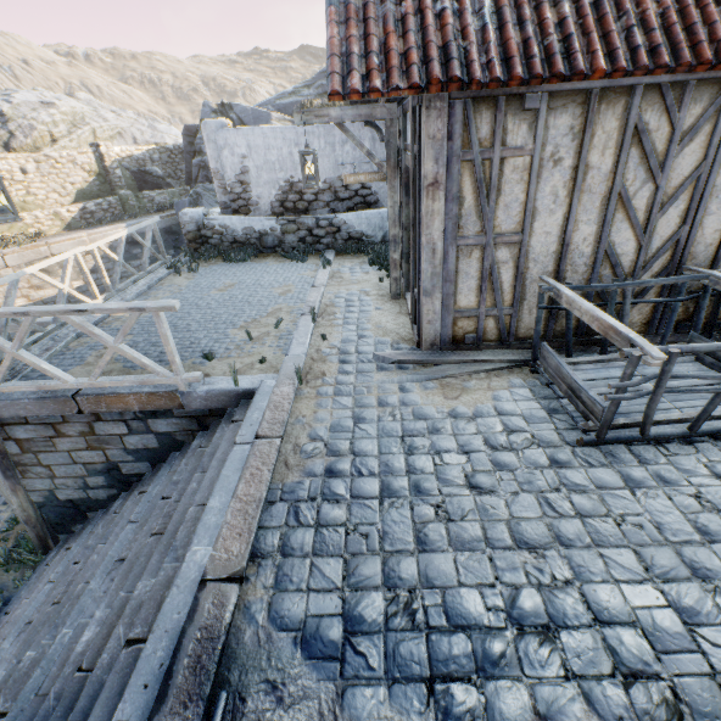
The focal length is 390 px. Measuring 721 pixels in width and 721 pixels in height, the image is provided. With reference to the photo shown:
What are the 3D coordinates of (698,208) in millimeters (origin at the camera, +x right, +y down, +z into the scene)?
(3690, -1653, 4236)

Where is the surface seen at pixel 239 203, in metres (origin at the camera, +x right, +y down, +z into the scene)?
(-3.33, -4.30, 10.75)

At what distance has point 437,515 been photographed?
3.03m

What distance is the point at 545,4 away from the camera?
12.3 feet

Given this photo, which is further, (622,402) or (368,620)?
(622,402)

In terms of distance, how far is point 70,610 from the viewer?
386 centimetres

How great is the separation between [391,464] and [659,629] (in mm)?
2039

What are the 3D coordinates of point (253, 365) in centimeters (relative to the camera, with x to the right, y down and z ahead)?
(-145, 8, 532)

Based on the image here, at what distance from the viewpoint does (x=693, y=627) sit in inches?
88.2

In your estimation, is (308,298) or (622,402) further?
(308,298)

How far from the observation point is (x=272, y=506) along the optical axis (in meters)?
3.23

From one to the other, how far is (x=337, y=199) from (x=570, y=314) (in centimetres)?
749

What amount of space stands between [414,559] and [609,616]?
119 centimetres

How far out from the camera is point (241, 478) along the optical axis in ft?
11.3

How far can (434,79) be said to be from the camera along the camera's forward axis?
3.61 meters

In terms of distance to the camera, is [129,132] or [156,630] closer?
[156,630]

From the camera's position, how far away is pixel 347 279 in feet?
27.3

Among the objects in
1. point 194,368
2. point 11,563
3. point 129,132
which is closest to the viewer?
point 194,368

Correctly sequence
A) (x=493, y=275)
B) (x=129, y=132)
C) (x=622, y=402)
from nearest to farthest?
1. (x=622, y=402)
2. (x=493, y=275)
3. (x=129, y=132)

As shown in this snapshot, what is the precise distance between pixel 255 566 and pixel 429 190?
3894 mm

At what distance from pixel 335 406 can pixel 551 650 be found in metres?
2.81

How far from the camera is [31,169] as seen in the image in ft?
52.4

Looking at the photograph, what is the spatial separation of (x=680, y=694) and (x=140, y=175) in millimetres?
24673
